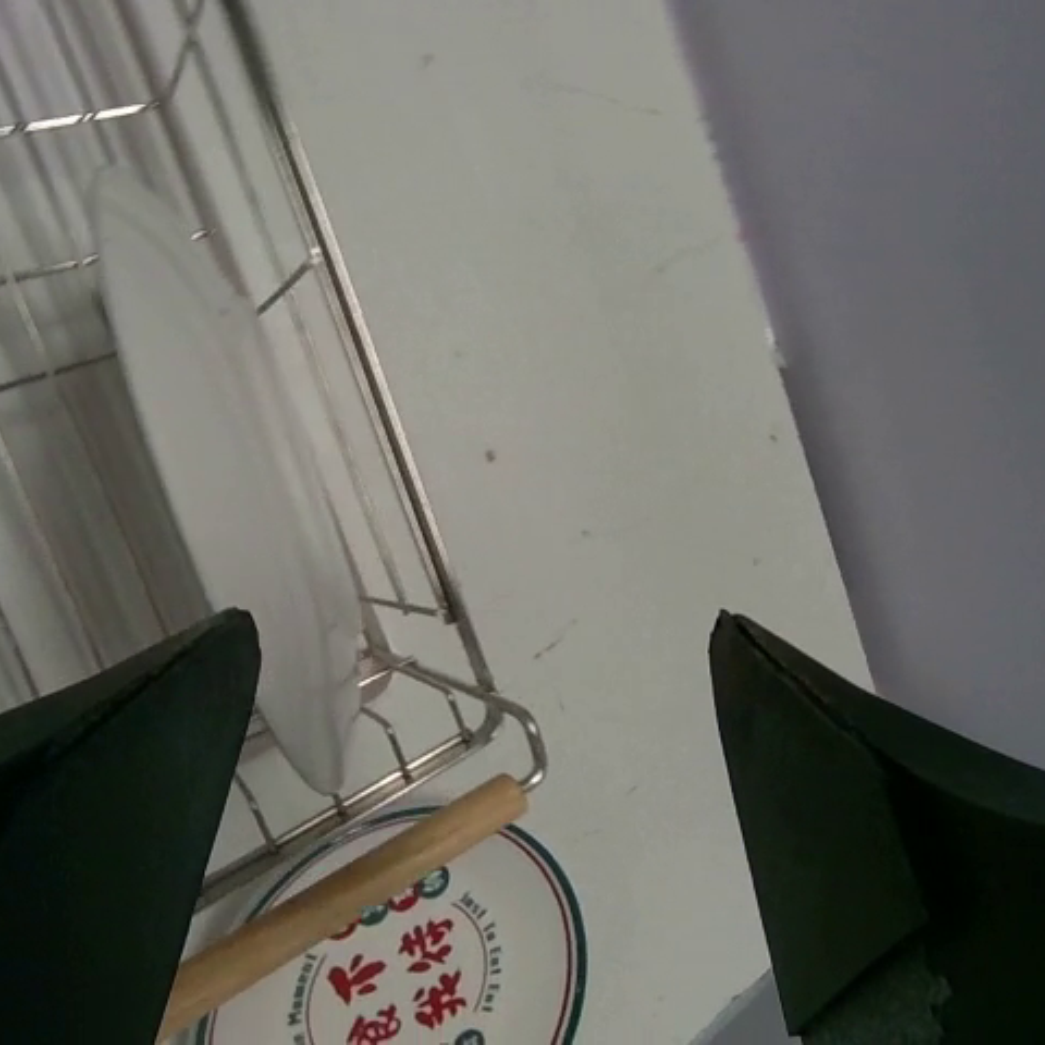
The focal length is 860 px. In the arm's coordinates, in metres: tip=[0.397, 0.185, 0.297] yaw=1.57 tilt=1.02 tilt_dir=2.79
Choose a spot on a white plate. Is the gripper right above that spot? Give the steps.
White plate: at (220, 423)
Where the gripper would land: (327, 608)
Gap right in the image ≈ -0.032 m
Gap up in the image ≈ 0.044 m
Image right, in the arm's axes = (cos(yaw), sin(yaw)) = (cos(1.57), sin(1.57)) = (0.001, 1.000)
Image up, in the arm's axes = (-sin(yaw), cos(yaw)) = (-1.000, 0.001)
Move = gap right × image right + gap up × image up = -0.032 × (0.001, 1.000) + 0.044 × (-1.000, 0.001) = (-0.044, -0.032) m
Goal = tip + move = (0.397, 0.185) + (-0.044, -0.032) = (0.353, 0.153) m
Distance to move = √((-0.044)² + (-0.032)²) = 0.054 m
Lined up (within 0.02 m)? 0.054 ≥ 0.02, so no
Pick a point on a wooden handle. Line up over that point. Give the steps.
Wooden handle: at (323, 908)
Where the gripper would land: (327, 608)
Gap right in the image ≈ 0.003 m
Gap up in the image ≈ -0.084 m
Image right, in the arm's axes = (cos(yaw), sin(yaw)) = (cos(1.57), sin(1.57)) = (0.001, 1.000)
Image up, in the arm's axes = (-sin(yaw), cos(yaw)) = (-1.000, 0.001)
Move = gap right × image right + gap up × image up = 0.003 × (0.001, 1.000) + (-0.084) × (-1.000, 0.001) = (0.084, 0.003) m
Goal = tip + move = (0.397, 0.185) + (0.084, 0.003) = (0.481, 0.188) m
Distance to move = √(0.084² + 0.003²) = 0.084 m
Lined up to begin with (within 0.02 m)? 0.084 ≥ 0.02, so no
